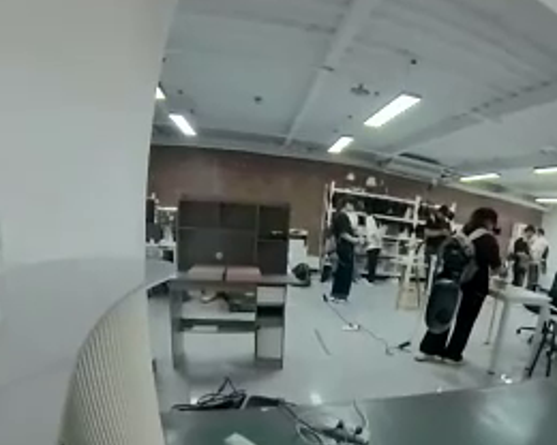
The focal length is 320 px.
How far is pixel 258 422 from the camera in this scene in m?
1.299

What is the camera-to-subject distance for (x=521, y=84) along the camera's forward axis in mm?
2750

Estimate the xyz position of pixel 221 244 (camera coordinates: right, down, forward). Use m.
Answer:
(-0.458, 0.174, 2.749)

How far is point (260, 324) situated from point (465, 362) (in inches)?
77.18

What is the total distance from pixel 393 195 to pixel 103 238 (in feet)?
13.344

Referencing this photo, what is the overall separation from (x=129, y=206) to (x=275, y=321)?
1288 millimetres

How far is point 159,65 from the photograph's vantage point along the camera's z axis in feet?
7.677

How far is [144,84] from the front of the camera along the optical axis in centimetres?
212.4

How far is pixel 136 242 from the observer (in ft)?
7.268

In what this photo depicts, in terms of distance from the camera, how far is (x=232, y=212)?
9.001ft

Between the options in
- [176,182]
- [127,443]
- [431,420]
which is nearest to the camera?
[127,443]

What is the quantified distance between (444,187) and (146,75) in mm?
4034

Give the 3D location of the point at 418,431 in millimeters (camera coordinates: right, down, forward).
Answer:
(607, 967, 1189)

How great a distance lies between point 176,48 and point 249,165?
226.2 cm

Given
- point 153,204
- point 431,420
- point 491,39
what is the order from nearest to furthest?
point 431,420 → point 491,39 → point 153,204

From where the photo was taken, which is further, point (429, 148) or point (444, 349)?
point (429, 148)

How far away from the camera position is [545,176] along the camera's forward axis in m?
3.971

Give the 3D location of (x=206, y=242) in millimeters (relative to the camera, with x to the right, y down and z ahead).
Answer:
(-577, 153, 2748)

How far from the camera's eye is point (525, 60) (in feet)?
7.728

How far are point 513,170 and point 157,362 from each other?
5002 millimetres

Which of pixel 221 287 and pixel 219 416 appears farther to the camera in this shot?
pixel 221 287

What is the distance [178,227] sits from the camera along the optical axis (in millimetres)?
2746

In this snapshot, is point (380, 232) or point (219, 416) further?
point (380, 232)
